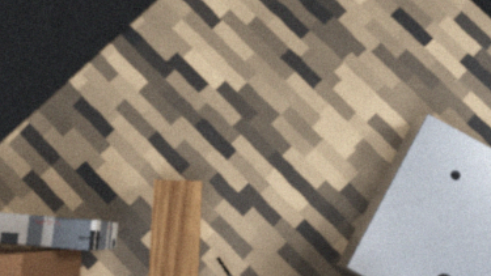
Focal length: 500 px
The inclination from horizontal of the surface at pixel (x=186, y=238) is 0 deg.
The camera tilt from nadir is 12 deg.
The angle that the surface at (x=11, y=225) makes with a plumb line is 90 deg.
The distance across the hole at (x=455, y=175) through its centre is 6 mm.
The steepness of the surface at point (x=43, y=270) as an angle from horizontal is 90 deg.
